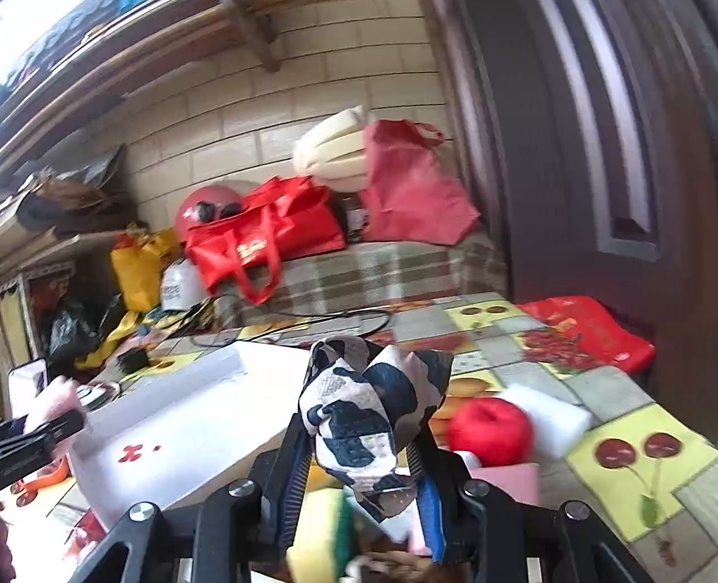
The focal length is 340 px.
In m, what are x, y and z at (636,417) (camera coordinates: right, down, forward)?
(0.250, 0.103, 0.217)

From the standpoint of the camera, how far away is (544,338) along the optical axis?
0.424m

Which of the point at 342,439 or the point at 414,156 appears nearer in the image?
the point at 342,439

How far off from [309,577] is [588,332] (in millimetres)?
705

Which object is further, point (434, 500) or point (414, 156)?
point (414, 156)

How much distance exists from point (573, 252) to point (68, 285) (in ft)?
5.445

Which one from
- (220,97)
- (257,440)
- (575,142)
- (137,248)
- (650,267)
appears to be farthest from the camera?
(220,97)

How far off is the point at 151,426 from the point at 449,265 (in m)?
0.669

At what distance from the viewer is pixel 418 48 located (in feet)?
3.348

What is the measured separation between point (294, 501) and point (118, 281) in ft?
3.969

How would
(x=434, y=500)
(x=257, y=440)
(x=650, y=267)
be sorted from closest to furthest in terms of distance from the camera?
(x=434, y=500) → (x=257, y=440) → (x=650, y=267)

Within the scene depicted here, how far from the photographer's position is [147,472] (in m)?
0.255

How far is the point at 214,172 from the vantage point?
3.662 ft

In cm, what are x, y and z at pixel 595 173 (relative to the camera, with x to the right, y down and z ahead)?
(52.3, -28.4, 60.3)

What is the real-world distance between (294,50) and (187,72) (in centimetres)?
43.1

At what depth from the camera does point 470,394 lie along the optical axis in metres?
0.336

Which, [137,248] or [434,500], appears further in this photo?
[137,248]

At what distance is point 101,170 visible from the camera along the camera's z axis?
961 mm

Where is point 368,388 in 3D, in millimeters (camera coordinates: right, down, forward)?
(2, 24, 83)

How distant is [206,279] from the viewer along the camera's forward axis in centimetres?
84.0

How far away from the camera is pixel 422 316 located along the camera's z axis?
0.616 meters

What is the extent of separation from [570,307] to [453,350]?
0.452 meters

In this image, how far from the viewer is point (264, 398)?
391 mm
